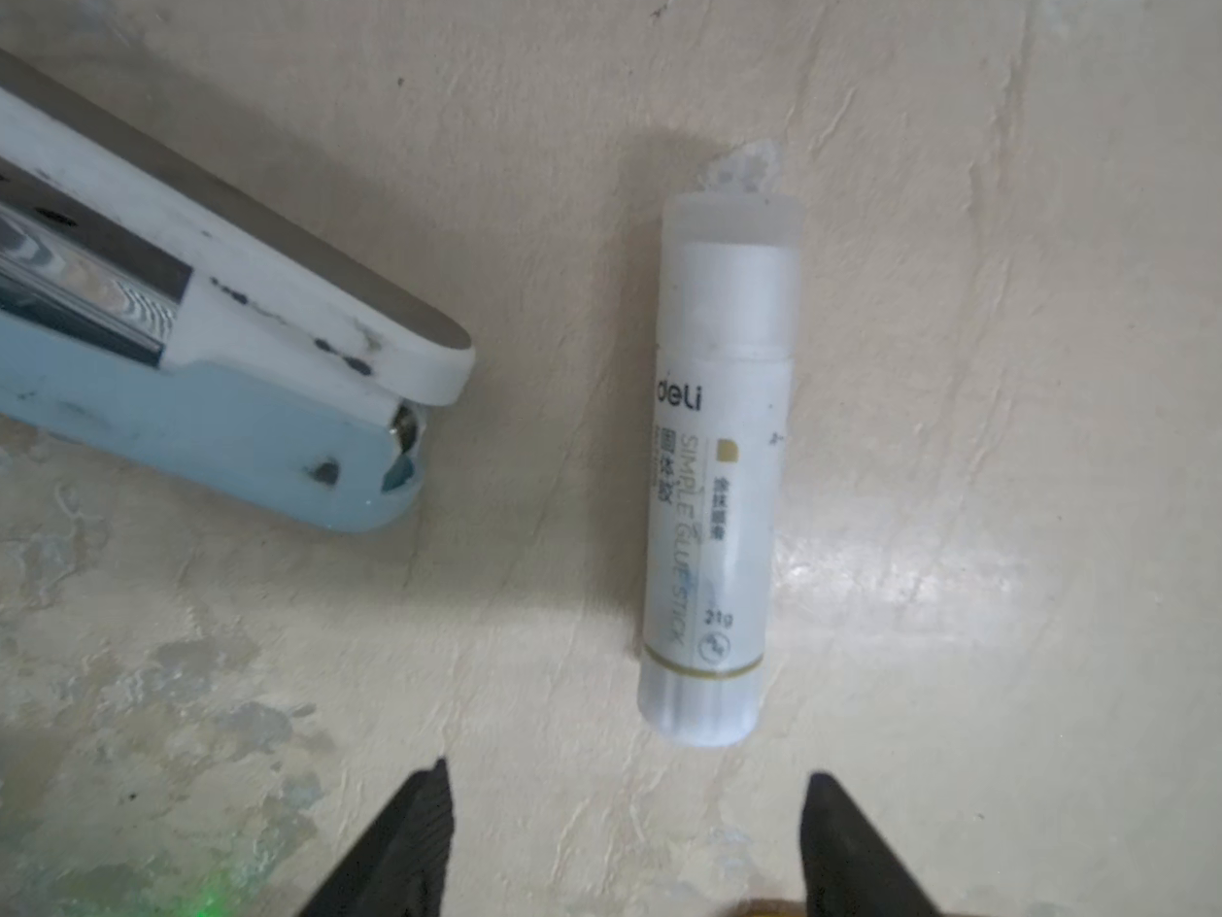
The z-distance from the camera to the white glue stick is 11.6 centimetres.
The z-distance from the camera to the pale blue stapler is 10.5 centimetres.
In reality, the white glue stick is 2.4 centimetres wide.
